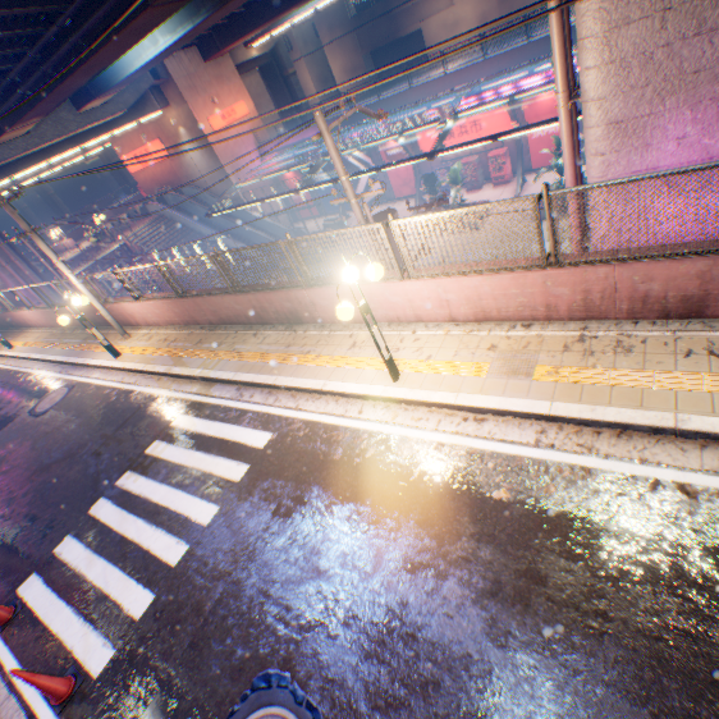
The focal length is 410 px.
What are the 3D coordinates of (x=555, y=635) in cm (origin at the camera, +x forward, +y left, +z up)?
(397, -189, -265)

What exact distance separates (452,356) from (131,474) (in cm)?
703

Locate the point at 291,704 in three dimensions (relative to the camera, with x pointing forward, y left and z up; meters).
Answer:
(4.44, 0.72, -3.65)

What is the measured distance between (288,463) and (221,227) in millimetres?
32013

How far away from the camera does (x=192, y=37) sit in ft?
64.2

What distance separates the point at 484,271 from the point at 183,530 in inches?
259

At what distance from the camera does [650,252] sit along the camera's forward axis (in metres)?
5.64

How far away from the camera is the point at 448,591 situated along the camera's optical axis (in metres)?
4.63

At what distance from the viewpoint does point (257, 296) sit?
10.2m

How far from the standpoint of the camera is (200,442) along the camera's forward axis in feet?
28.2

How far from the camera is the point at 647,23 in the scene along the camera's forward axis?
504cm

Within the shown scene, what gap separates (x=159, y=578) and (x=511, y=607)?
16.8ft

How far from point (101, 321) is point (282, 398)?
1185 centimetres

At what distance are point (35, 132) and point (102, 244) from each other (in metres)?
8.69

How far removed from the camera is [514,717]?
3671mm

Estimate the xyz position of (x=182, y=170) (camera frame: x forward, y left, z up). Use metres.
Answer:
(35.57, 15.43, 16.49)

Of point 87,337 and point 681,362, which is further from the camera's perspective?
point 87,337

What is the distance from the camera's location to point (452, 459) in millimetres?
5877

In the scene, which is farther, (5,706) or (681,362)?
(5,706)

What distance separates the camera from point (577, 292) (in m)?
6.24

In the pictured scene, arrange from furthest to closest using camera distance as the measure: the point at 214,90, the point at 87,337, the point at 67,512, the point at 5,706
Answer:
the point at 214,90 → the point at 87,337 → the point at 67,512 → the point at 5,706

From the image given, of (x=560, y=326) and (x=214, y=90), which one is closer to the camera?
(x=560, y=326)

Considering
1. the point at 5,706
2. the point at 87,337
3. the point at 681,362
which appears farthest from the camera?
the point at 87,337
